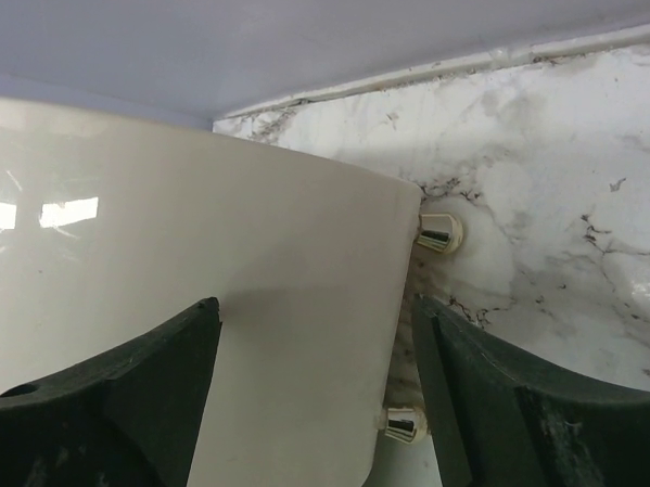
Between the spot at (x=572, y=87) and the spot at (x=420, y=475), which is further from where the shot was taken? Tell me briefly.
That's the spot at (x=420, y=475).
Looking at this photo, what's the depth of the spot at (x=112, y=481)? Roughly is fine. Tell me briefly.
0.08 m from the camera.
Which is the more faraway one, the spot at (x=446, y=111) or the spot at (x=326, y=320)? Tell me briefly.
The farther one is the spot at (x=446, y=111).
